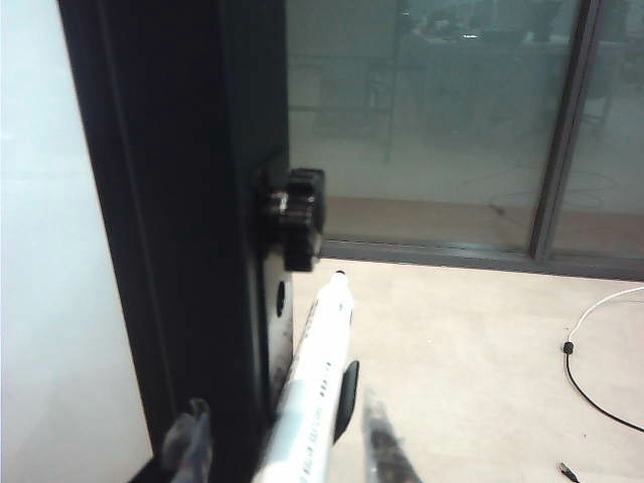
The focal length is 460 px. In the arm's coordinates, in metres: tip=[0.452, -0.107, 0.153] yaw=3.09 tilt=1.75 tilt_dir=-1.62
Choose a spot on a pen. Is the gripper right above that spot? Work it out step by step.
Pen: at (315, 388)
Going straight down, the gripper lands at: (285, 438)
Error right in the picture ≈ 0.006 m
Error up in the picture ≈ 0.016 m
Picture right, in the arm's axes = (cos(yaw), sin(yaw)) = (cos(3.09), sin(3.09)) = (-0.999, 0.052)
Picture up, in the arm's axes = (-sin(yaw), cos(yaw)) = (-0.052, -0.999)
Move = error right × picture right + error up × picture up = 0.006 × (-0.999, 0.052) + 0.016 × (-0.052, -0.999) = (-0.007, -0.016) m
Goal = tip + move = (0.452, -0.107) + (-0.007, -0.016) = (0.445, -0.123) m
Length of the move = √((-0.007)² + (-0.016)²) = 0.017 m
Lined up (within 0.02 m)? 0.017 < 0.02, so yes
